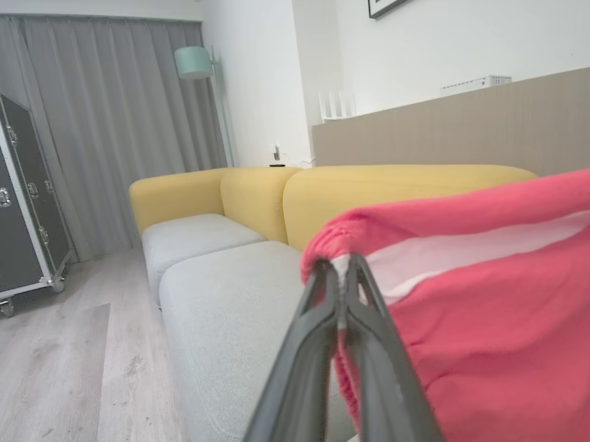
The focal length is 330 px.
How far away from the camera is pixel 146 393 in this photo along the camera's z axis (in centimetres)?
118.0

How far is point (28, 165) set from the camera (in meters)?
2.303

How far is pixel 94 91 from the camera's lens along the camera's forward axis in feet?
10.011

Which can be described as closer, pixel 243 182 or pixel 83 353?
pixel 83 353

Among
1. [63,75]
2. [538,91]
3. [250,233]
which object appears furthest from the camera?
[63,75]

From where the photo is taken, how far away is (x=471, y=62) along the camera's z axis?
1185 mm

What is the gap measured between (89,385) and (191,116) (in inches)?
105.60

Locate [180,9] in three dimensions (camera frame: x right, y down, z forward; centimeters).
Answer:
(-104.1, -194.0, 321.7)

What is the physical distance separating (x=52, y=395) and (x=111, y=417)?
0.336 metres

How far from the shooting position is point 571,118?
709 millimetres

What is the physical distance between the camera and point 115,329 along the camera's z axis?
1.703m

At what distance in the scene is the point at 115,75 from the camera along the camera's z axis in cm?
310.3

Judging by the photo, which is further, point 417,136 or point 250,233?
point 250,233

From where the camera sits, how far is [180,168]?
3397 mm

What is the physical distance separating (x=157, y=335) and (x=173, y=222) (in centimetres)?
104.9

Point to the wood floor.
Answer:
(42,385)

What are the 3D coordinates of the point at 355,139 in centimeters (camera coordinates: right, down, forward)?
(28.5, -37.8, 152.4)

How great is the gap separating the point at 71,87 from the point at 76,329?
2.197 metres

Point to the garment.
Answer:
(515, 329)
